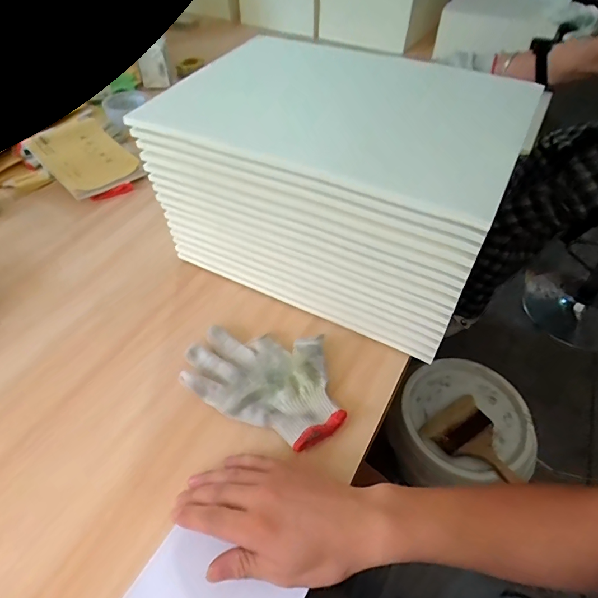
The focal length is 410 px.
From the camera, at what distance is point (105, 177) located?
69.4cm

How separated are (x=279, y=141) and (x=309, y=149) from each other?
47 mm

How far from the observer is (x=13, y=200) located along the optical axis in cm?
68.8

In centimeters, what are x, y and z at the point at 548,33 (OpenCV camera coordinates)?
(53.0, -56.4, 86.6)

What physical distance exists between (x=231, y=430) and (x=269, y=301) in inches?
7.03

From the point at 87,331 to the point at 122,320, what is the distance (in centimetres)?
4.5

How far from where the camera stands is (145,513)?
1.243 feet

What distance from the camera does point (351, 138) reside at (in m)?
0.541

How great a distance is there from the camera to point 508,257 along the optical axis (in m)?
1.228

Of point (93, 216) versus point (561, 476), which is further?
point (561, 476)

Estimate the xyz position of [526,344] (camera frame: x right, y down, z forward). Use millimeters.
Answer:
(785, 157, 1407)

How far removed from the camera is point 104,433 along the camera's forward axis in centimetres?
43.0

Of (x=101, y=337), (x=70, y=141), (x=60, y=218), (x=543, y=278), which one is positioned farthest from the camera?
(x=543, y=278)

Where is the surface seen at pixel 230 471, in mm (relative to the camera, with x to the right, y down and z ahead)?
(-62, 157, 371)

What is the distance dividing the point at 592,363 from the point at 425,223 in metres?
1.356

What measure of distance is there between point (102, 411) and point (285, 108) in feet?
1.458

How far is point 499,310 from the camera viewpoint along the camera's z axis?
4.854 feet

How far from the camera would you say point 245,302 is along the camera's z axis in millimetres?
540

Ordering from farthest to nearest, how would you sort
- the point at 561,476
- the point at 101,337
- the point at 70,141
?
1. the point at 561,476
2. the point at 70,141
3. the point at 101,337

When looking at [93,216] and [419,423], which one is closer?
[93,216]

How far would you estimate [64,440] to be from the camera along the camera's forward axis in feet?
1.414

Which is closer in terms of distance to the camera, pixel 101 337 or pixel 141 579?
pixel 141 579

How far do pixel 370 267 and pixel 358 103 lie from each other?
23.9 centimetres
